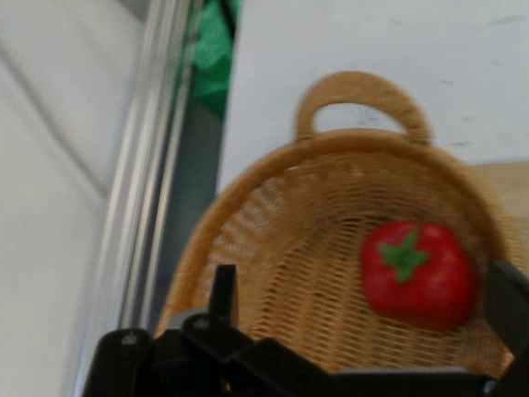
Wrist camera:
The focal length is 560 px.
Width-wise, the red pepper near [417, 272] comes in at 7.9 centimeters.
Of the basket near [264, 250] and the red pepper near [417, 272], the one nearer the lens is the red pepper.
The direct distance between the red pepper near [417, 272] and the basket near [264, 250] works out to 16.5 centimeters.
